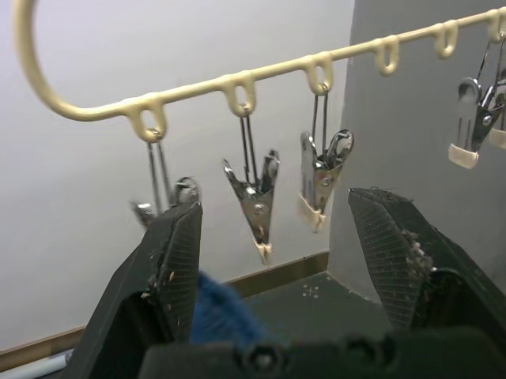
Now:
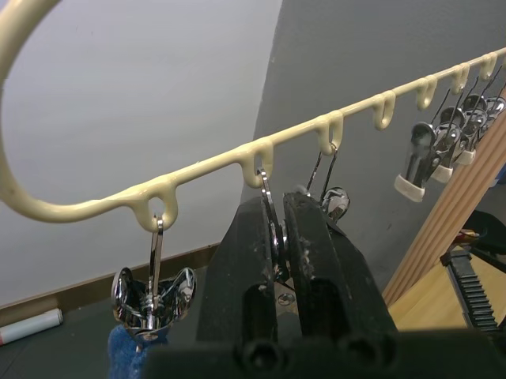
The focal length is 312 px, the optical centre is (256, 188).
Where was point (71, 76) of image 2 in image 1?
[172, 111]
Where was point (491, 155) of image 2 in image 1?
out of view
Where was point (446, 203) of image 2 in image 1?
out of view
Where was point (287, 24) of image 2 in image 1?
[362, 28]
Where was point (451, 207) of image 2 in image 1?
out of view
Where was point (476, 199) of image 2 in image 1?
out of view
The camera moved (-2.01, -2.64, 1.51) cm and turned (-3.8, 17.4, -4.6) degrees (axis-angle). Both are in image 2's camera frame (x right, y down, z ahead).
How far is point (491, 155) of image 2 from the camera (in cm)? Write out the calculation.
Same point in image 1: out of view, so can't triangulate
Estimated depth ≈ 39.8 cm
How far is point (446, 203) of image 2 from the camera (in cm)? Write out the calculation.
Same point in image 1: out of view, so can't triangulate
Estimated depth ≈ 44.2 cm
